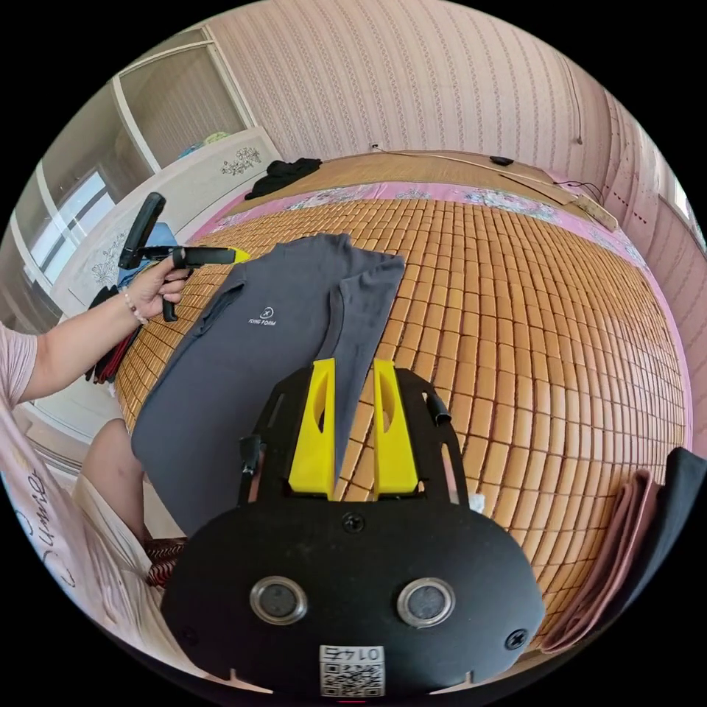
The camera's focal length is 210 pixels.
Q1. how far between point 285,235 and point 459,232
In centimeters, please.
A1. approx. 38.8 cm

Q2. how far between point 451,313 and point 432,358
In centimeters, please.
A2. approx. 6.6 cm

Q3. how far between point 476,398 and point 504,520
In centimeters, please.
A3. approx. 11.2 cm

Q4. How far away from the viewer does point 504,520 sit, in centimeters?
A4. approx. 11.3 cm

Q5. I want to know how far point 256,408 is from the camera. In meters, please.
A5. approx. 0.211 m

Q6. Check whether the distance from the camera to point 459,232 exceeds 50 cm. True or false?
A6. false

